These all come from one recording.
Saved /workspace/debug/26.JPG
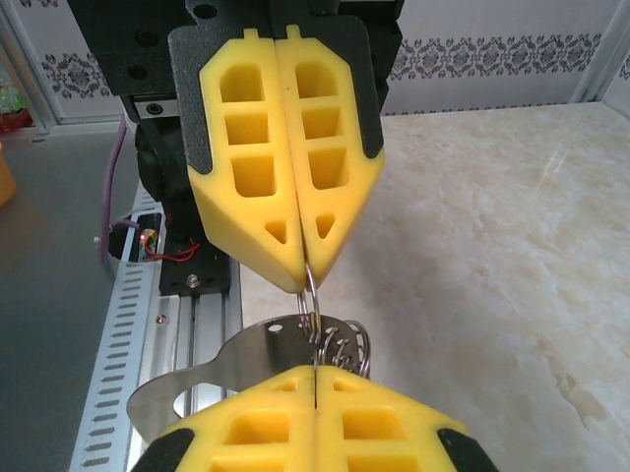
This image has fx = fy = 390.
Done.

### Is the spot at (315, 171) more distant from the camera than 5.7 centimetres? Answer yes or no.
Yes

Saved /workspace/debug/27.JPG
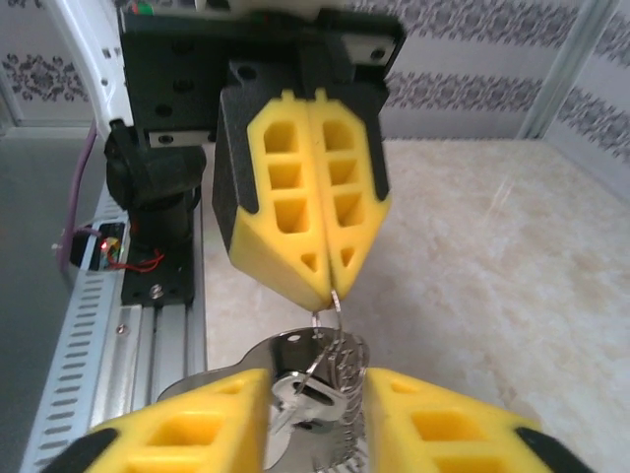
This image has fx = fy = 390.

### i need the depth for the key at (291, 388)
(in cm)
10.8

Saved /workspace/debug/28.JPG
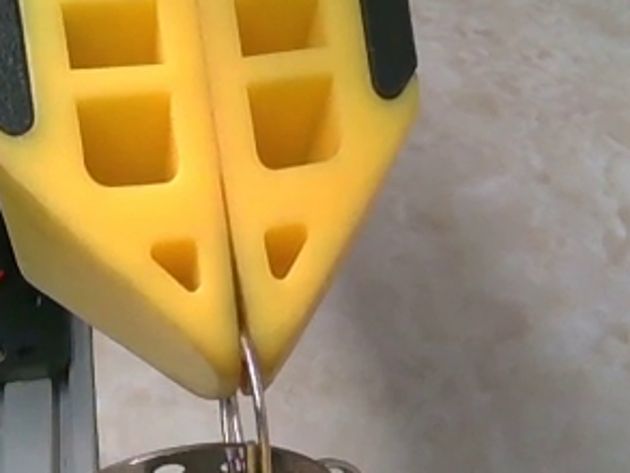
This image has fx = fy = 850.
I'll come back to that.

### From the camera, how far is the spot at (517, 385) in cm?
40.4

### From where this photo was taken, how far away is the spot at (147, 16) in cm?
9.6

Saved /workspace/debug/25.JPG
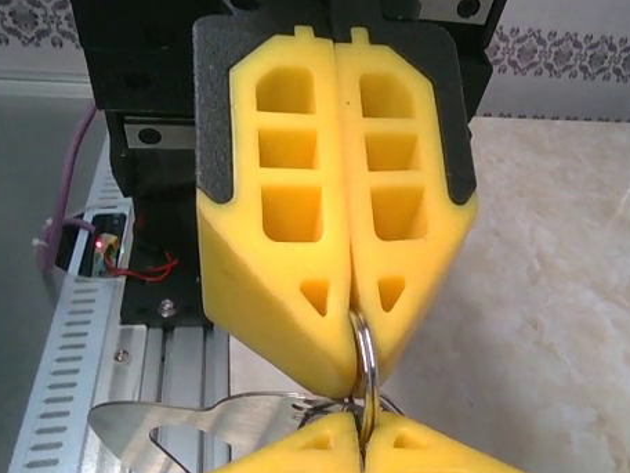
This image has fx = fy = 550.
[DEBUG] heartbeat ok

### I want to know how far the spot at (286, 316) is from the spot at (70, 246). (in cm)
44.8

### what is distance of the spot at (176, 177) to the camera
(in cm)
39.7

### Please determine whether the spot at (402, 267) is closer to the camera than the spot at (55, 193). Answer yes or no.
Yes

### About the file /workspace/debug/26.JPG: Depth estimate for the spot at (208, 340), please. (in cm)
35.9

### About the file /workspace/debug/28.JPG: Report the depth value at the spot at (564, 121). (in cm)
56.6

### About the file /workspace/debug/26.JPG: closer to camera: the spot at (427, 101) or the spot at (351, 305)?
spot at (351, 305)

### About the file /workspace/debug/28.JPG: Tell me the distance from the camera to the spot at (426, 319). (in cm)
43.1

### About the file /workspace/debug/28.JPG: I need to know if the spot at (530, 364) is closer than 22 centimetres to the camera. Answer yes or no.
No

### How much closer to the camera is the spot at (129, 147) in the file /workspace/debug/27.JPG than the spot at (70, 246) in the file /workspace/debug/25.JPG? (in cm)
14.6

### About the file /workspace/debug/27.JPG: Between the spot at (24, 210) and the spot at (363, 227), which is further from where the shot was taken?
spot at (24, 210)

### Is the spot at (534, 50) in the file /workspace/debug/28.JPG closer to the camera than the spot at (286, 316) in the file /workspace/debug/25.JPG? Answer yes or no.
No

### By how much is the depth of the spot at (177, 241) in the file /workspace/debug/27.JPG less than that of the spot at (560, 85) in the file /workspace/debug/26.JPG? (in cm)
34.6

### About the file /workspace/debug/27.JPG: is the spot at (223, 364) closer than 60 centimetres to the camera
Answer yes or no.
Yes

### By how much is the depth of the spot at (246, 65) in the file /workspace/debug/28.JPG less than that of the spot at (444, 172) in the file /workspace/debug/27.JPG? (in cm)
56.8

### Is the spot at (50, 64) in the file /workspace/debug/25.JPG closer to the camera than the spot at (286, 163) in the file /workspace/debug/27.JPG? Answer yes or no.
No

